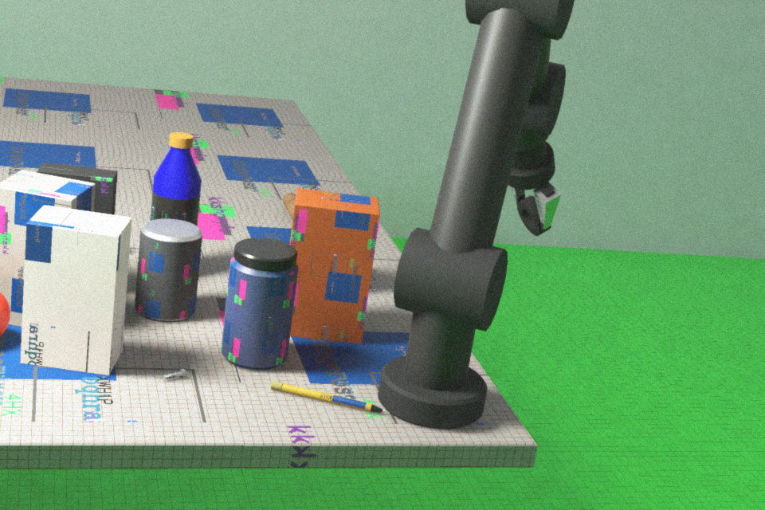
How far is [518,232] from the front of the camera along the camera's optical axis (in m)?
4.64

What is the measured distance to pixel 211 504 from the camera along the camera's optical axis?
8.756ft

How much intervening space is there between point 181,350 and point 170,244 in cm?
12.7

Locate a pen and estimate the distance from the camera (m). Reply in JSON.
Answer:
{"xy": [325, 397], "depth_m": 1.330}

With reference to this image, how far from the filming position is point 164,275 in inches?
57.04

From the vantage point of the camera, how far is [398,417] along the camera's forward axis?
1.32 m

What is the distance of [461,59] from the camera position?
14.257 feet

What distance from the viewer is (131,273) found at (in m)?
1.60

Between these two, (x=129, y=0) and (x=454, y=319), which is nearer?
(x=454, y=319)

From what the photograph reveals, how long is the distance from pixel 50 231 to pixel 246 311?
0.23 meters

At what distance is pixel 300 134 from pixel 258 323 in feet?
3.58

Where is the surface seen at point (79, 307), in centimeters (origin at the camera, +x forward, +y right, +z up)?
(129.6, -32.3, -5.7)

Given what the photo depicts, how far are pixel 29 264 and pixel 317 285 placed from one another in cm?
34.7

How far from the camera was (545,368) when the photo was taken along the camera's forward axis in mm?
3605

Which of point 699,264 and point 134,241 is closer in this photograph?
point 134,241

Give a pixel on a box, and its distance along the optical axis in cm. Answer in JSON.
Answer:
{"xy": [332, 264], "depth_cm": 145.5}

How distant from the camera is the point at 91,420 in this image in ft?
4.02

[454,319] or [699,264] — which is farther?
[699,264]

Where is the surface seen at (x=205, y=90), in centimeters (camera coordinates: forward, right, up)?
(418.3, -61.1, 56.7)
